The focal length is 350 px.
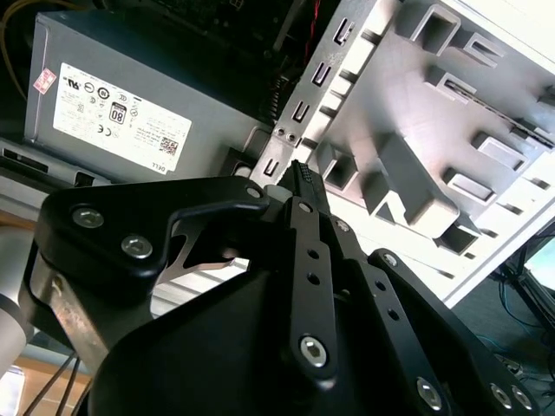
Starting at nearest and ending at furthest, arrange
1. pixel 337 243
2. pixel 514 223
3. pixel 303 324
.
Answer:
pixel 303 324
pixel 337 243
pixel 514 223

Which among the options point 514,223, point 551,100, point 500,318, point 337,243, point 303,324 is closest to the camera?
point 303,324

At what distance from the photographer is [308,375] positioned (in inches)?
2.37

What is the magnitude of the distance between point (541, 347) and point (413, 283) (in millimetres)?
2265

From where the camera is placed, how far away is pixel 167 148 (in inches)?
8.44

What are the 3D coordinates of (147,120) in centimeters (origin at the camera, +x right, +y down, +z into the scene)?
(-7.7, -5.1, 20.5)

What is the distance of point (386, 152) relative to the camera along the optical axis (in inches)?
14.14

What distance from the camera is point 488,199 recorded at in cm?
38.2

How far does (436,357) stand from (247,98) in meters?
0.187

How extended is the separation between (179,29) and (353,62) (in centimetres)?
16.4

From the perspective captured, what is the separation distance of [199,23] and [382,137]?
21.1cm

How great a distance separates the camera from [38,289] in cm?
8.4

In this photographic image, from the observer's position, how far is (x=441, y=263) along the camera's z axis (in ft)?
1.503

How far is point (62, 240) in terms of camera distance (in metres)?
0.073

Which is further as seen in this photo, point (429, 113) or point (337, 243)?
point (429, 113)

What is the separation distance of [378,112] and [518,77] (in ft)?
0.436

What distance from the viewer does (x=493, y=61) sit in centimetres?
30.8

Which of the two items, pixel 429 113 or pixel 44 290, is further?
pixel 429 113

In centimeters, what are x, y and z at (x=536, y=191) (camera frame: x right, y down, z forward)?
(30.3, -1.6, 39.6)

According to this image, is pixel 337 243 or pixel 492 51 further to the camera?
pixel 492 51

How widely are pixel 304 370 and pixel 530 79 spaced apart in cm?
38.7

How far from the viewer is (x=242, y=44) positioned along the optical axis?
0.311m

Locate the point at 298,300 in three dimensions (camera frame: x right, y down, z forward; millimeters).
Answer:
(5, 21, 76)
